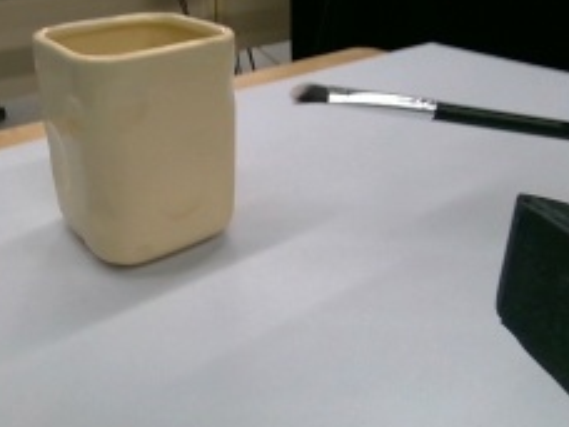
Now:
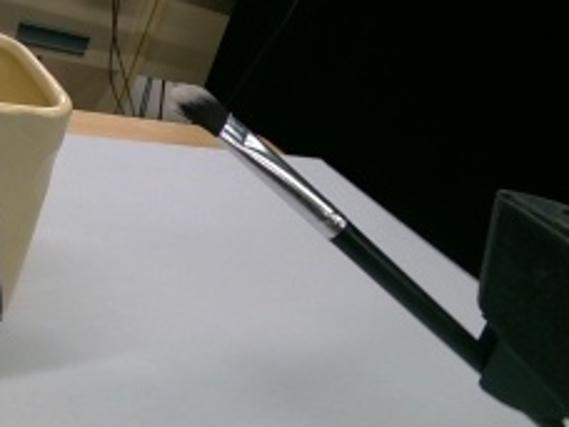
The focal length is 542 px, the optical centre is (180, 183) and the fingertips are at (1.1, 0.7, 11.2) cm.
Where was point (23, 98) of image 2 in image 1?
[199, 38]
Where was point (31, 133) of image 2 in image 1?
[217, 55]
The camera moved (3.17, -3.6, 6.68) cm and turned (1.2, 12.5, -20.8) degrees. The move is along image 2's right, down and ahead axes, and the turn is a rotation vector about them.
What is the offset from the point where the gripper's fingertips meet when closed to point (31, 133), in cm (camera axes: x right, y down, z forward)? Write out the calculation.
Match in image 1: (217, 55)
Lens distortion: small
Without the rotation = (217, 55) rotated by (-1.2, -12.5, 20.8) degrees = (142, 67)
Shift in x = 142 - 31 = 111 px
Pixels from centre = 142 - 180 = -38 px
Depth = (focal length · move right - pixels from centre · move ahead) / shift = (542 · 3.17 - (-38) · 6.68) / 111 = (1718.14 - (-253.84)) / 111 = 1971.98 / 111 = 17.8 cm
Right of the camera = (x - centre x) · depth / focal length = (31 - 180) · 17.8 / 542 = -4.9 cm
Down from the camera = (y - centre y) · depth / focal length = (133 - 183) · 17.8 / 542 = -1.6 cm
From the fingertips = (right, down, depth) - fingertips = (-4.9, -1.6, 17.8) - (1.1, 0.7, 11.2) = (-6.0, -2.3, 6.6) cm
Between the fingers? no
